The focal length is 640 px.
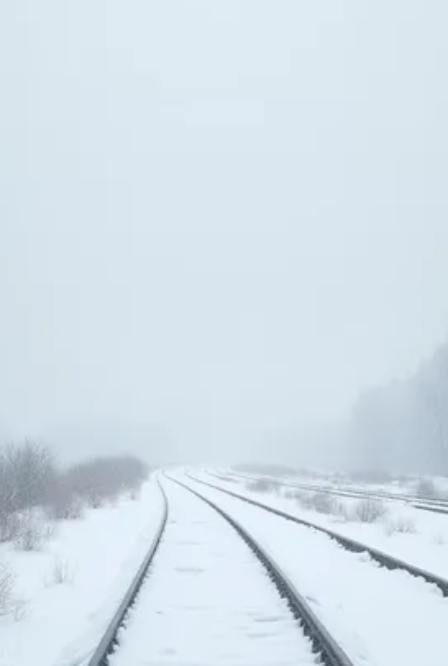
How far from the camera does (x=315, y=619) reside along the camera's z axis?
20.6 feet

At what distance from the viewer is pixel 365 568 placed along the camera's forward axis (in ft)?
33.9

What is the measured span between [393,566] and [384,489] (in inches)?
855

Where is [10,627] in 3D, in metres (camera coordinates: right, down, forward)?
(-2.27, 3.11, 6.95)

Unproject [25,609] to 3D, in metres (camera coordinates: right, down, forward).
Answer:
(-2.32, 3.20, 7.62)

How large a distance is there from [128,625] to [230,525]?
9651 millimetres

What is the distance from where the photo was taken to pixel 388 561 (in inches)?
407

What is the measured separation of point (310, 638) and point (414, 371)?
216 ft

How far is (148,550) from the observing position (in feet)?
37.2

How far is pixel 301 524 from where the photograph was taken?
16405 millimetres

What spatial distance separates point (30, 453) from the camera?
1928 centimetres

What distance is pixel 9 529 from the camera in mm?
12834

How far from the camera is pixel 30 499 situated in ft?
59.0

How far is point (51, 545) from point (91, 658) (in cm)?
827

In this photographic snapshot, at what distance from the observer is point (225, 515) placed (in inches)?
675

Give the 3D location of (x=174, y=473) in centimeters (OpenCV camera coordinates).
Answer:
(-437, 1222, 5699)

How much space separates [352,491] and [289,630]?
21.4 metres

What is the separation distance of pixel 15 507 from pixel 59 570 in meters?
6.72
